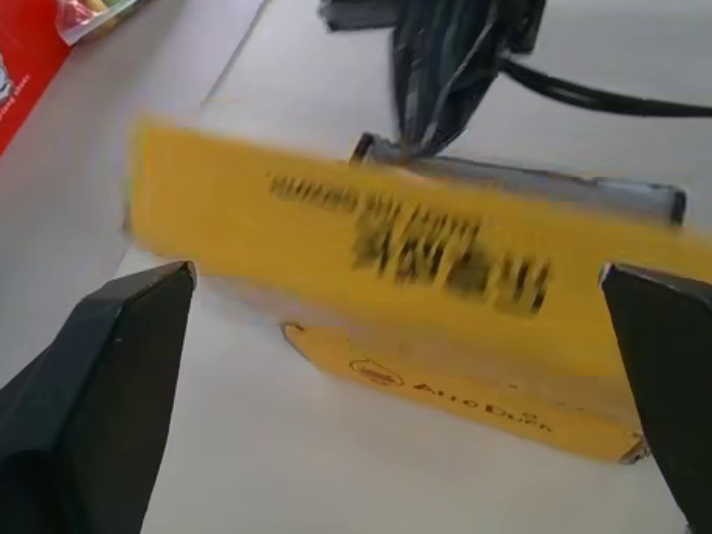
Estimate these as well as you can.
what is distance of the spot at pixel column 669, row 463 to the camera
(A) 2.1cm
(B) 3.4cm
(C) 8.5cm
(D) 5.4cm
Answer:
(C)
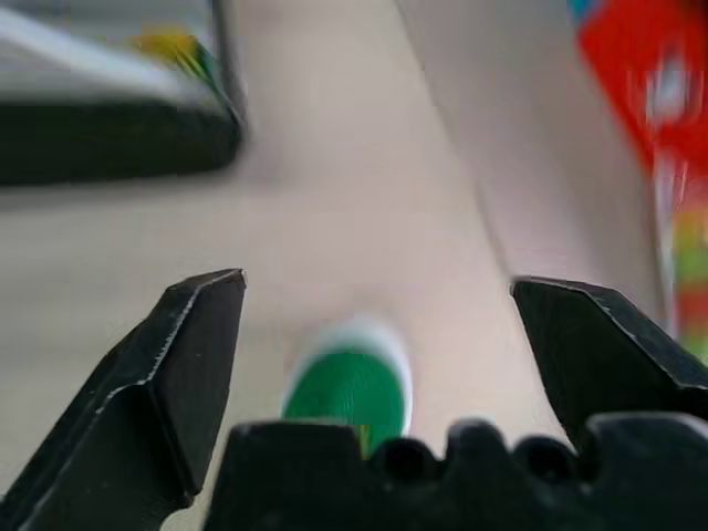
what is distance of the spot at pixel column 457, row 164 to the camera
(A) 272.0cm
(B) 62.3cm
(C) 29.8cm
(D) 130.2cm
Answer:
(C)
